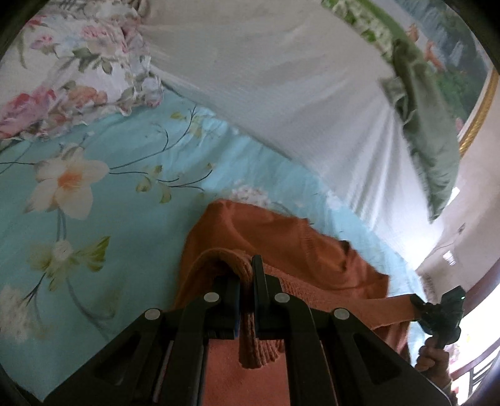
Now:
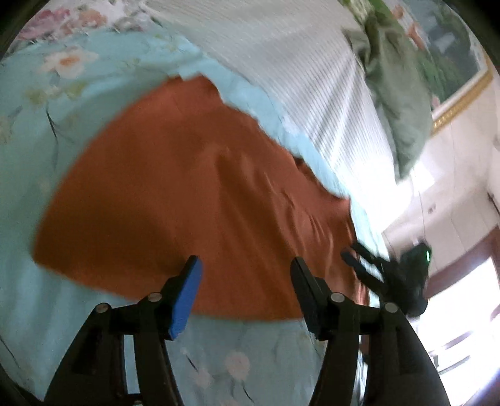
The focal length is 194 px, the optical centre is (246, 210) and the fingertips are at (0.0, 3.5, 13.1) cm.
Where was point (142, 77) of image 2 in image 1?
[173, 202]
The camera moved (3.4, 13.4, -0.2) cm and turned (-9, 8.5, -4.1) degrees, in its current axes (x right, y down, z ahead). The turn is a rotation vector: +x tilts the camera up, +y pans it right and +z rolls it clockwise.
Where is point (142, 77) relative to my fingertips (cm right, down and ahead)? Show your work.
Same point in image 1: (173, 202)
Lens distortion: too large to triangulate
Estimated depth ~ 18.5 cm
Right of the camera ~ -13.7 cm
Down from the camera ~ -17.5 cm
Offset = (right, down, depth) - fingertips = (-13.7, -17.5, 18.5) - (0.0, 3.5, 13.1) = (-13.7, -21.0, 5.4) cm
Would closing now pinch that exact spot? no
